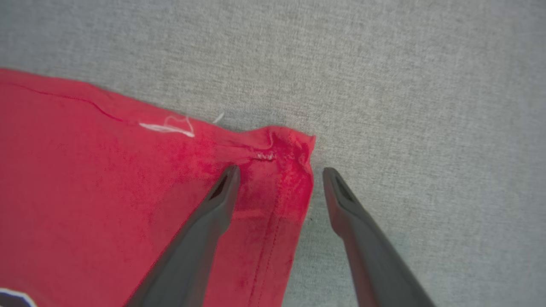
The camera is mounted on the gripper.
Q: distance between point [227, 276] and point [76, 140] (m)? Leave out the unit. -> 0.108
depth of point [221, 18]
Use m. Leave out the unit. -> 0.107
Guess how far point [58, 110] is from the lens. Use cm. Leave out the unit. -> 10.1
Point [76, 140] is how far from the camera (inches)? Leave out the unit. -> 4.1
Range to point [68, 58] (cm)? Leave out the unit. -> 10.3
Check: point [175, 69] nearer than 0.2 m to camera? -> yes
